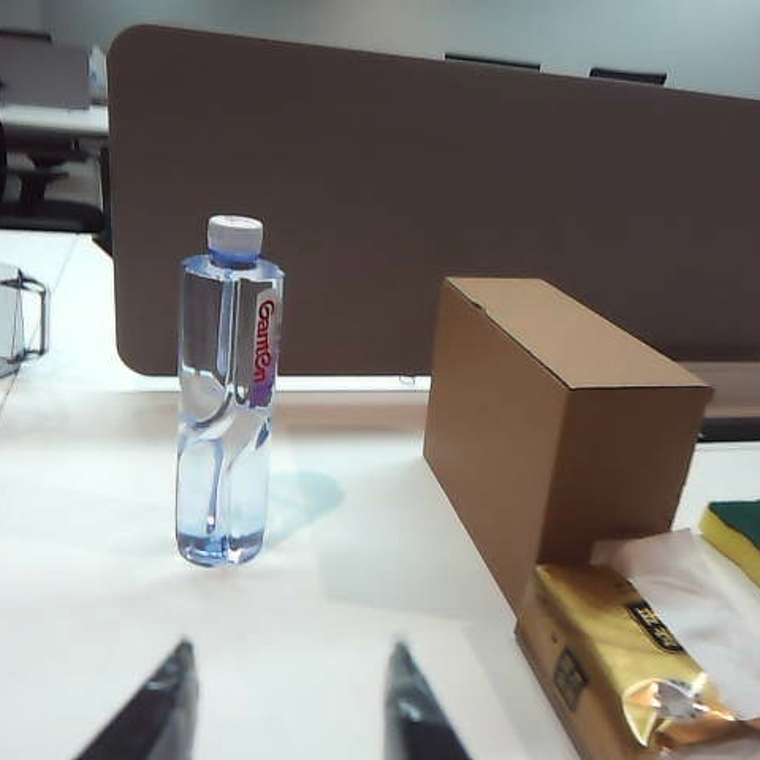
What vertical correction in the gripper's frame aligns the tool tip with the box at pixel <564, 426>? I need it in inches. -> Down 5.6 inches
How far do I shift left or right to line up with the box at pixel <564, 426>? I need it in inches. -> Right 4.8 inches
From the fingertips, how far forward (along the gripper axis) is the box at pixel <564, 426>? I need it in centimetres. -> Roughly 28.3 centimetres
